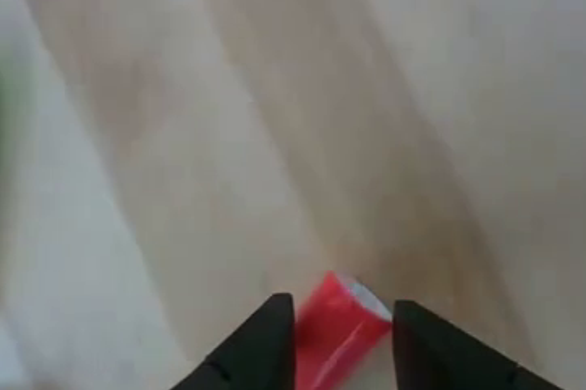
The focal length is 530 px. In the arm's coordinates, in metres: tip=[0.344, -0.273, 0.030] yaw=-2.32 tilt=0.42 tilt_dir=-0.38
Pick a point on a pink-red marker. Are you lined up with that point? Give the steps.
Pink-red marker: pixel (327, 345)
Spot straight below the gripper: (354, 315)
Gap right in the image ≈ -0.006 m
Gap up in the image ≈ -0.007 m
Image right, in the arm's axes = (cos(yaw), sin(yaw)) = (cos(-2.32), sin(-2.32)) = (-0.681, -0.732)
Image up, in the arm's axes = (-sin(yaw), cos(yaw)) = (0.732, -0.681)
Move = gap right × image right + gap up × image up = -0.006 × (-0.681, -0.732) + (-0.007) × (0.732, -0.681) = (-0.001, 0.009) m
New position = tip + move = (0.344, -0.273) + (-0.001, 0.009) = (0.343, -0.264) m
Distance to move = √((-0.001)² + 0.009²) = 0.009 m
Lined up (within 0.02 m)? 0.009 < 0.02, so yes
